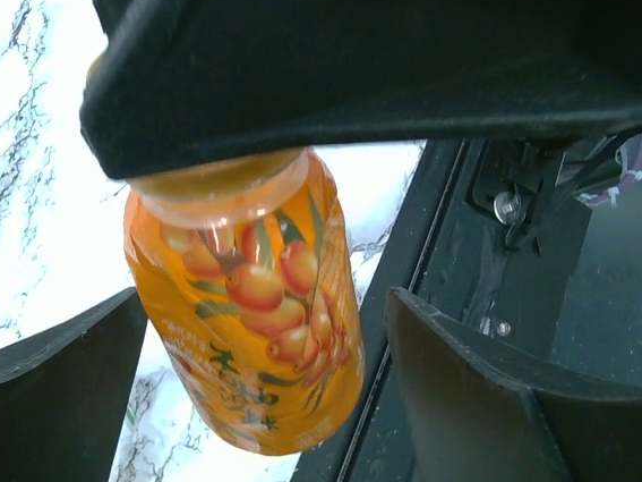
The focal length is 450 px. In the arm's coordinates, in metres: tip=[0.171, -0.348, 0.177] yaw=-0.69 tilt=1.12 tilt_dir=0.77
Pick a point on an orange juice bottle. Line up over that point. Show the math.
Orange juice bottle: pixel (237, 251)
Going straight down, the gripper lands at: (264, 298)
Gap right in the picture ~ -0.017 m
Gap up in the picture ~ 0.002 m
Picture right, in the arm's axes = (cos(yaw), sin(yaw)) = (cos(-0.69), sin(-0.69)) = (0.771, -0.637)
Picture up, in the arm's axes = (-sin(yaw), cos(yaw)) = (0.637, 0.771)
Move = gap right * picture right + gap up * picture up = -0.017 * (0.771, -0.637) + 0.002 * (0.637, 0.771) = (-0.012, 0.012) m
Target = tip + move = (0.171, -0.348) + (-0.012, 0.012) = (0.159, -0.336) m
Distance to move = sqrt((-0.012)**2 + 0.012**2) = 0.017 m
Lined up to begin with (within 0.02 m)? 0.017 < 0.02, so yes
